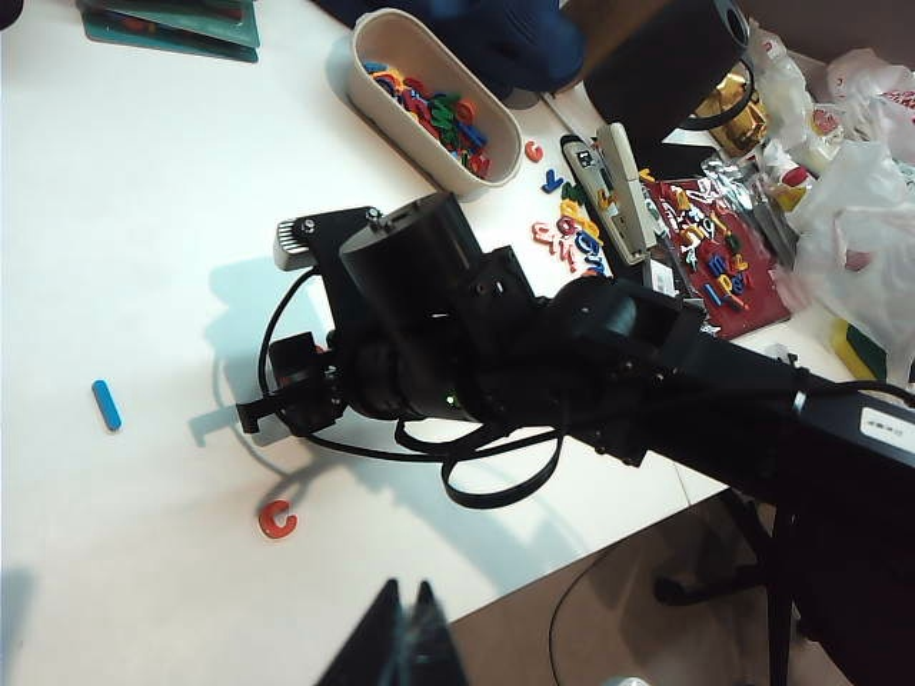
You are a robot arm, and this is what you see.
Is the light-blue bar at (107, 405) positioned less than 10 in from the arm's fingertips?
no
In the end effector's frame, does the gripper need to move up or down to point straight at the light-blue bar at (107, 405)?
down
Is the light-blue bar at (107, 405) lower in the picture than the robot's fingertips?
no
